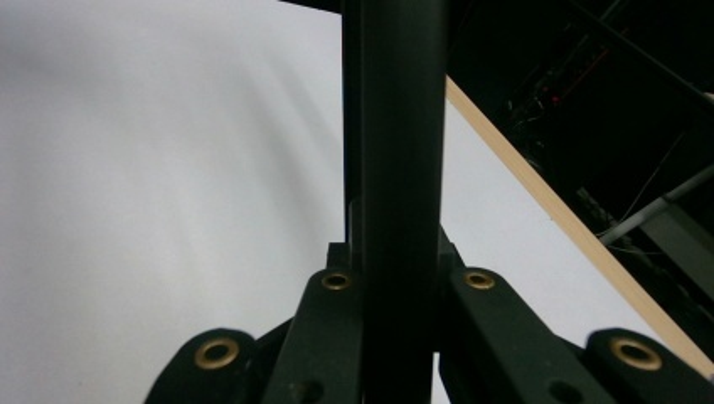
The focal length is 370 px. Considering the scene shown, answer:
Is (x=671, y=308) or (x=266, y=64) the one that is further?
(x=671, y=308)

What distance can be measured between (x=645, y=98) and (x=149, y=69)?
168.4cm

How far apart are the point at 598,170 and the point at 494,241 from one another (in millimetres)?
1449

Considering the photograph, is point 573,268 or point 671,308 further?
point 671,308

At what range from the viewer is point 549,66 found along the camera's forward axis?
175.3cm

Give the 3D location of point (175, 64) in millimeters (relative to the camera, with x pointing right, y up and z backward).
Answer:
(-159, 120, -320)

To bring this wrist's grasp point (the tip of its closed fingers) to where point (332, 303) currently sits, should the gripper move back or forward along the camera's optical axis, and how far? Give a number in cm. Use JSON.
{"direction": "back", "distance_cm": 4.4}

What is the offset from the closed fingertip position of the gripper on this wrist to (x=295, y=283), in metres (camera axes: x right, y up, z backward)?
(-0.046, -0.044, -0.114)

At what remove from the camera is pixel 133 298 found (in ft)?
0.606

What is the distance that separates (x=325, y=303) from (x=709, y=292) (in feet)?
5.786

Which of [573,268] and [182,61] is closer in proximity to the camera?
[182,61]

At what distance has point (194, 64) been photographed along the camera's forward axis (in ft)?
1.083

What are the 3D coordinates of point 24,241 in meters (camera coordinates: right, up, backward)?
(-0.167, -0.020, -0.182)

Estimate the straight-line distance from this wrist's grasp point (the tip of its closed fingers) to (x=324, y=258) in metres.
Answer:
0.141

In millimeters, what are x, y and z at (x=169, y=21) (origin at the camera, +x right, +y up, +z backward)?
(-186, 179, -360)

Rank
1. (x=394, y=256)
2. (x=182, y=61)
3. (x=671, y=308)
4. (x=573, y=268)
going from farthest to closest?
1. (x=671, y=308)
2. (x=573, y=268)
3. (x=182, y=61)
4. (x=394, y=256)

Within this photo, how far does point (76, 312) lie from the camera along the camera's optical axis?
171 millimetres

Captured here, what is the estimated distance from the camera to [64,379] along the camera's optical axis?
0.154 metres

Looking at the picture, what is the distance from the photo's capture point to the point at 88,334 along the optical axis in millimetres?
167

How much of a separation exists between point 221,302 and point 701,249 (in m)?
1.683

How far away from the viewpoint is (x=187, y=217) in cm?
22.6

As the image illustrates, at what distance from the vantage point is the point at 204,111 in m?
0.296

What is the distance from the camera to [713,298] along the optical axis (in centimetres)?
127.6

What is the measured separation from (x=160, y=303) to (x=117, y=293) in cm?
2.1

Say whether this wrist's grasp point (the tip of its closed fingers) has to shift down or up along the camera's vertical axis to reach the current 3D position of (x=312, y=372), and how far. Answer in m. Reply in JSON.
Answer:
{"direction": "down", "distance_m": 0.017}

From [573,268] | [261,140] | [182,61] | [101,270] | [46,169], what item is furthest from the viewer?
[573,268]

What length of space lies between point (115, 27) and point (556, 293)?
0.454m
